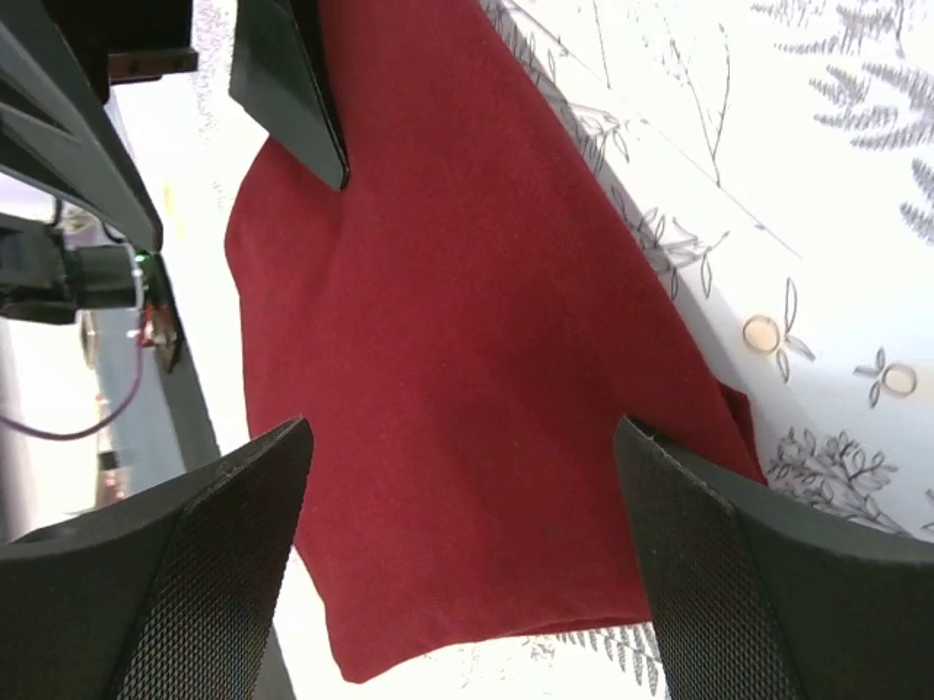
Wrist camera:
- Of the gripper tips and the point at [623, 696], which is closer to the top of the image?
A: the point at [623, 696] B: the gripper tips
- B
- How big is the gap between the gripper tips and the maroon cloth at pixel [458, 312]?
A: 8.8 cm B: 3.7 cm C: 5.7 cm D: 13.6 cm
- C
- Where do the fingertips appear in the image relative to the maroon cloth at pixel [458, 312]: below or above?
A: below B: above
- A
